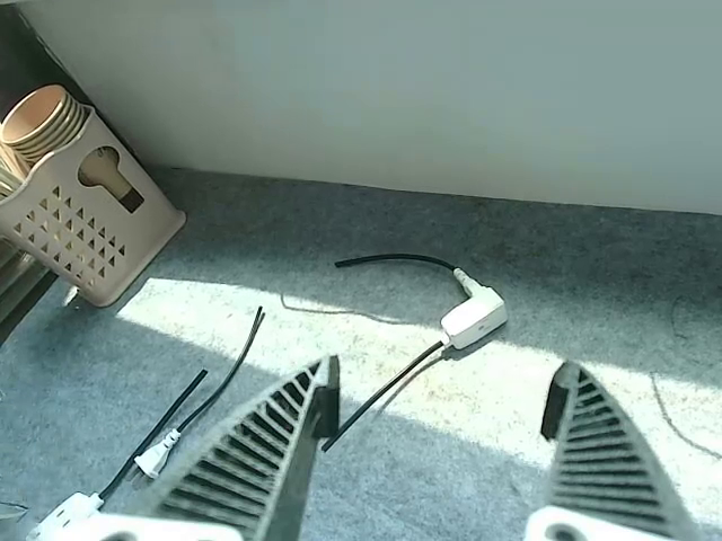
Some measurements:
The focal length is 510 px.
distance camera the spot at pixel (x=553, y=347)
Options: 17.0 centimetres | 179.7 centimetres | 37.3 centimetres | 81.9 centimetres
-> 37.3 centimetres
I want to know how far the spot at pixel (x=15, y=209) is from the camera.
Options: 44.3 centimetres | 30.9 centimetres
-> 44.3 centimetres
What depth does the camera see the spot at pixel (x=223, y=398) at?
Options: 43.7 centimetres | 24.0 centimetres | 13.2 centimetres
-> 43.7 centimetres
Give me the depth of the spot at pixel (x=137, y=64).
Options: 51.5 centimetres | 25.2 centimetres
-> 51.5 centimetres
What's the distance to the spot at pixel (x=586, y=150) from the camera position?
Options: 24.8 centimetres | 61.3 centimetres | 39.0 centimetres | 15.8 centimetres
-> 39.0 centimetres
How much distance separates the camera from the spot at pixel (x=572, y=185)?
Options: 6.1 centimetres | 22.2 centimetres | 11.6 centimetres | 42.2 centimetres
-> 42.2 centimetres
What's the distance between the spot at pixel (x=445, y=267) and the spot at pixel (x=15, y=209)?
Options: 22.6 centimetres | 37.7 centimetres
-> 37.7 centimetres
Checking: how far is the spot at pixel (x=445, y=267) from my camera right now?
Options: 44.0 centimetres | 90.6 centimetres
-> 44.0 centimetres
